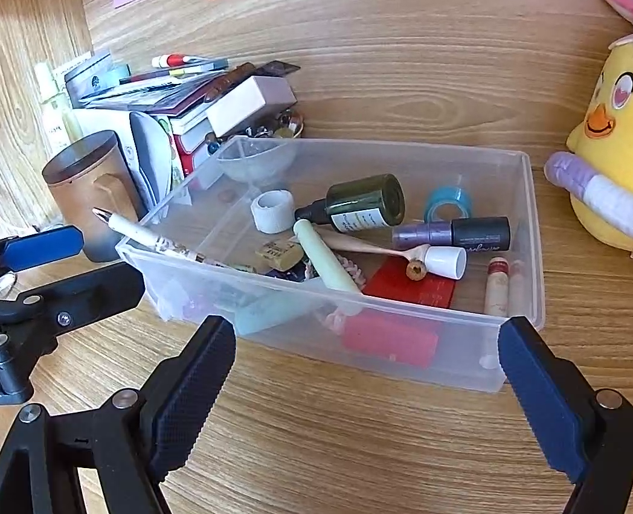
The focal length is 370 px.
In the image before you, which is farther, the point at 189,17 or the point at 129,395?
the point at 189,17

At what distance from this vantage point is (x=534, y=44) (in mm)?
265

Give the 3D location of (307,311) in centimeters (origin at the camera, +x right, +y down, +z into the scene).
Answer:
(-0.5, 2.8, 19.1)

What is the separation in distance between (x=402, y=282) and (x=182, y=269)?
0.462 feet

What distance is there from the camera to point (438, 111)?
1.156 ft

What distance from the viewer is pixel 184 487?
0.182 m

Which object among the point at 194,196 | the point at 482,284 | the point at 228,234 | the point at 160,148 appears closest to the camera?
the point at 482,284

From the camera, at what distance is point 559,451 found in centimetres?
6.3

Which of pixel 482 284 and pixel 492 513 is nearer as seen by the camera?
pixel 492 513

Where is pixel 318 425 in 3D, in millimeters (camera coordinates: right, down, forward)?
(-1, 98, 203)

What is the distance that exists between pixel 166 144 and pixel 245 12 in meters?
0.174

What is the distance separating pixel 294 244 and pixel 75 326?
19.4 centimetres

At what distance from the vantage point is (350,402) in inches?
8.28

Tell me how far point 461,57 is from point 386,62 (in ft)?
0.253

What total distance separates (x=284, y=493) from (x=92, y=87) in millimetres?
528

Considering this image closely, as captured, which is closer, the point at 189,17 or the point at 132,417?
the point at 132,417

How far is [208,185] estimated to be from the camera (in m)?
0.311

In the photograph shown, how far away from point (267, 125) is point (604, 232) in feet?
1.118

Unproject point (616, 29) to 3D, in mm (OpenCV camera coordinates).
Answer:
(272, -208, 211)

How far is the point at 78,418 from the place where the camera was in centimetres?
7.1

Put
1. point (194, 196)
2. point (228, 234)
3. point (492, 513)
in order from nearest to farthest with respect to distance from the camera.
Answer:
1. point (492, 513)
2. point (194, 196)
3. point (228, 234)

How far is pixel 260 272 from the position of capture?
30.0 cm

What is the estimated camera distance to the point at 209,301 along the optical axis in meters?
0.232
